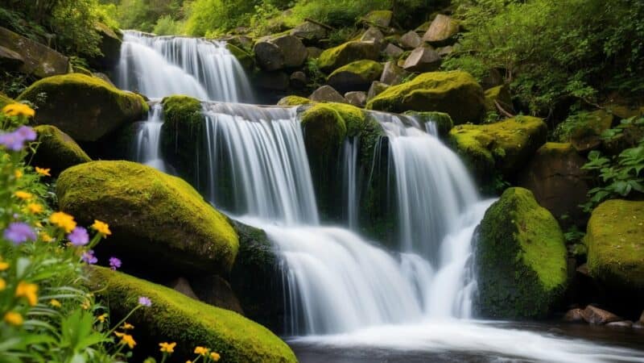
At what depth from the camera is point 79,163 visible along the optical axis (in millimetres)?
5422

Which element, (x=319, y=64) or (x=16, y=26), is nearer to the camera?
(x=16, y=26)

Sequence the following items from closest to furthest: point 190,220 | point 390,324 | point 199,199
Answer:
point 190,220, point 199,199, point 390,324

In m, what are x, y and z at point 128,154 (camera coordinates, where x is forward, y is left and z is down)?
(7.51, 3.02, -0.42)

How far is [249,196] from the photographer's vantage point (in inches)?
315

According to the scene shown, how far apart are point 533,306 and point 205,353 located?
585cm

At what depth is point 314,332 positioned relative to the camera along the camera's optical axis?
5777 millimetres

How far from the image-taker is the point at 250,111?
9.16m

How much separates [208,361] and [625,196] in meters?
7.69

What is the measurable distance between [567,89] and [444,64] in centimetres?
414

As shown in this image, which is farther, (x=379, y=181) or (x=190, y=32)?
(x=190, y=32)

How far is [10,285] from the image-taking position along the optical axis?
1.25m

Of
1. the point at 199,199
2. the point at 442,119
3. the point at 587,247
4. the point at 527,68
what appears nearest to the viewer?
the point at 199,199

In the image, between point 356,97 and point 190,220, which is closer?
point 190,220

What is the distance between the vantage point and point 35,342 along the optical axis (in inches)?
53.1

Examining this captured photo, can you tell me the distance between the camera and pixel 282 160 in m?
8.55

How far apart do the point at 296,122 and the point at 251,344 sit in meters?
6.03

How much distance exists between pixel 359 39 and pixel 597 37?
8020 millimetres

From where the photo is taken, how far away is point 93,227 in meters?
1.60

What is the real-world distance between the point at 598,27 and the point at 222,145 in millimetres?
8544

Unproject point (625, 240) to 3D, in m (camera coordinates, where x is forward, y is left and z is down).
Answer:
(6.75, -4.26, 0.83)

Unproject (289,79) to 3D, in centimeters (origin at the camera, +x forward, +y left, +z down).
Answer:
(1536, 104, -325)

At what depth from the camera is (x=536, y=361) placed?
15.4ft
